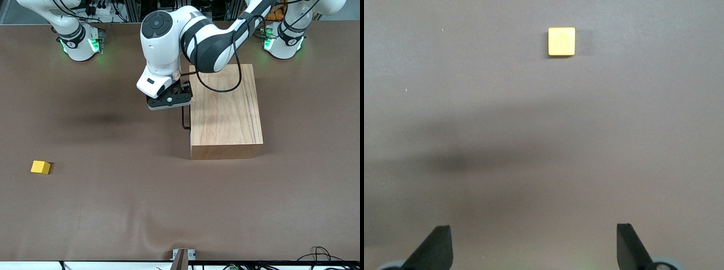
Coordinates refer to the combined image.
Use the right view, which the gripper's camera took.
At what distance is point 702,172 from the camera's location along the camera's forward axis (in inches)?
24.29

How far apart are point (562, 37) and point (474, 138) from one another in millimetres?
292

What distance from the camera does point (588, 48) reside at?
1.856 feet

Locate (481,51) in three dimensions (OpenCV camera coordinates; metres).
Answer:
(-0.131, -0.174, 0.584)

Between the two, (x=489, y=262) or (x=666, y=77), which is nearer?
(x=666, y=77)

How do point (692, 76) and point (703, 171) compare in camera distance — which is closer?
point (692, 76)

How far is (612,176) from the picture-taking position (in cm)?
63.5

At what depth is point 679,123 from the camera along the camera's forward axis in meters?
0.592

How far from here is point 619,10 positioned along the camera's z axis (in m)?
0.542

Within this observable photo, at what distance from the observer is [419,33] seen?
584 millimetres

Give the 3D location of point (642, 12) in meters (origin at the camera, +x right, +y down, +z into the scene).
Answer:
(0.195, -0.242, 0.540)

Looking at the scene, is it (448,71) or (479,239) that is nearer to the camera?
(448,71)

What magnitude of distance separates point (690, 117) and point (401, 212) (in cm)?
70.8

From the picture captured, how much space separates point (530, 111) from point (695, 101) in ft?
1.148

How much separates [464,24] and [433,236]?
0.524 meters

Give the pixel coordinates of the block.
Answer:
[561,42]

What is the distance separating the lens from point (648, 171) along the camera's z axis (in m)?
0.625

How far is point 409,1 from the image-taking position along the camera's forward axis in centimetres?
56.9
